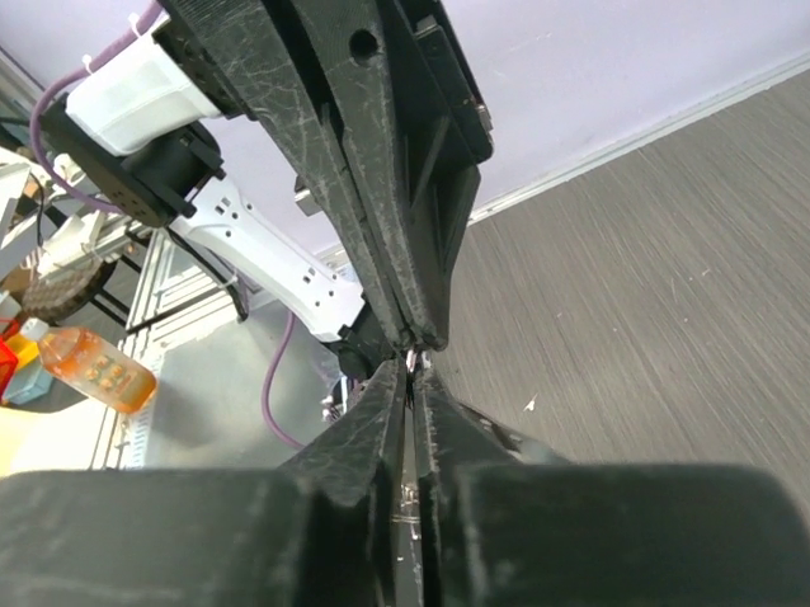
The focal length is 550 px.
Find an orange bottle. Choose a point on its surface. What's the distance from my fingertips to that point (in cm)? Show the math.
Where the fingertips would meet: pixel (408, 375), depth ≈ 14.9 cm
Orange bottle: pixel (84, 360), depth ≈ 79.1 cm
Ahead = object depth - fingertip depth = 79.1 - 14.9 = 64.2 cm
Right of the fingertips ≈ -48.4 cm
Down from the fingertips ≈ 5.6 cm
Distance = √(ahead² + right² + down²) = √(64.2² + (-48.4)² + 5.6²) = 80.6 cm
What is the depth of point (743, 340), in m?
0.545
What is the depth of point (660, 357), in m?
0.572
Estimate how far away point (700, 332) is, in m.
0.571
